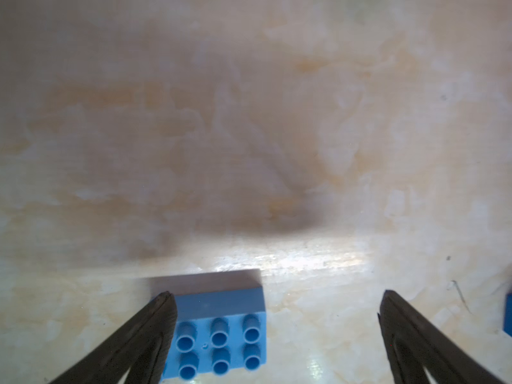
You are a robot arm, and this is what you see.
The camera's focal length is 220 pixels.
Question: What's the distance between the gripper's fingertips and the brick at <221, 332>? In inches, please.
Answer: My estimate: 1.5 inches.

